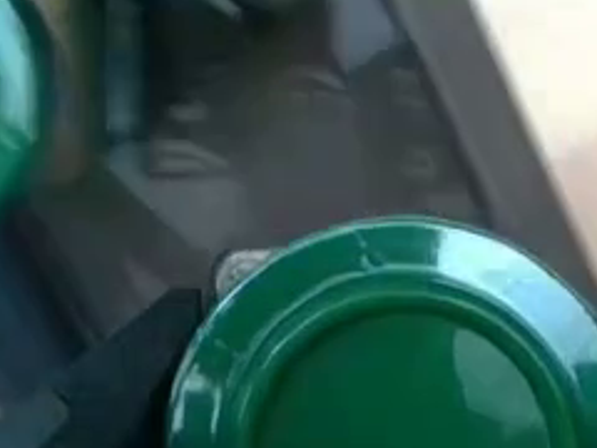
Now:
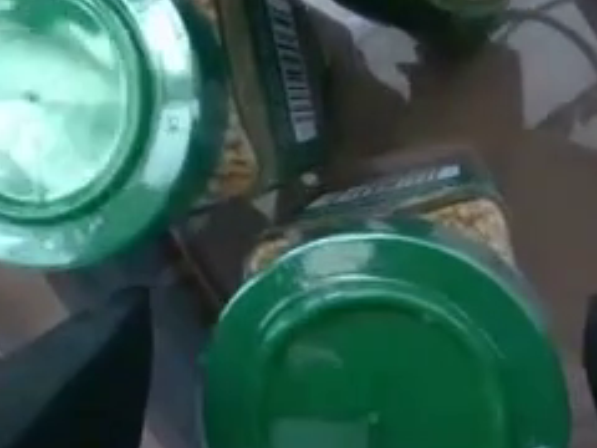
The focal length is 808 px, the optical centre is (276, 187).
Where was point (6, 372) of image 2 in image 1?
on the gripper
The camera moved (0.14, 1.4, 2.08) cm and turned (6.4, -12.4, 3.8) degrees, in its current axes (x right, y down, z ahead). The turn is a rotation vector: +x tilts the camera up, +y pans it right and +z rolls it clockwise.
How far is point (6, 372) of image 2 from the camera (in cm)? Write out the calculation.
Same point in image 1: it moves with the camera, so can't triangulate
Estimated depth ≈ 7.8 cm
